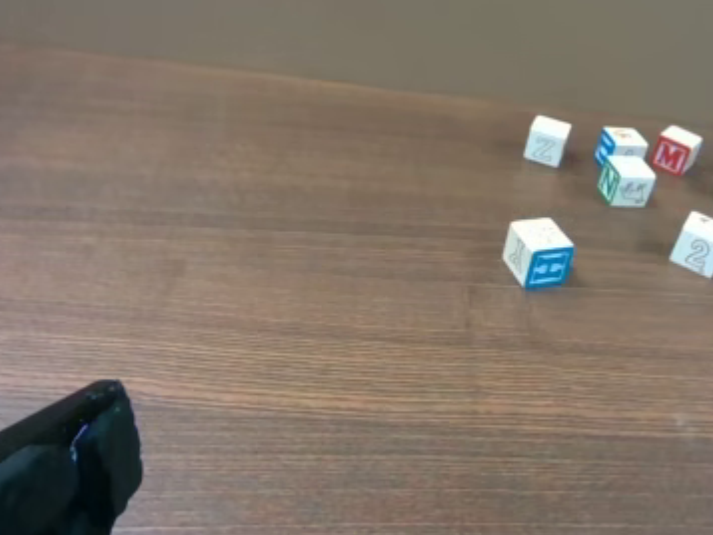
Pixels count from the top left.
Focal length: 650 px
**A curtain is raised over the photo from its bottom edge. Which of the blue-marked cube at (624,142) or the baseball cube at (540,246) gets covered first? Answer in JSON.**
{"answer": "the baseball cube"}

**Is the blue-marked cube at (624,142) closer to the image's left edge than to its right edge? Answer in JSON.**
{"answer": "no"}

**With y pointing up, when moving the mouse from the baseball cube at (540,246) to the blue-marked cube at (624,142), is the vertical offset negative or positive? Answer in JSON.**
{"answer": "positive"}

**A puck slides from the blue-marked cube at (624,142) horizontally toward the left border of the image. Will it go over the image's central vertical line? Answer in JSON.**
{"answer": "yes"}

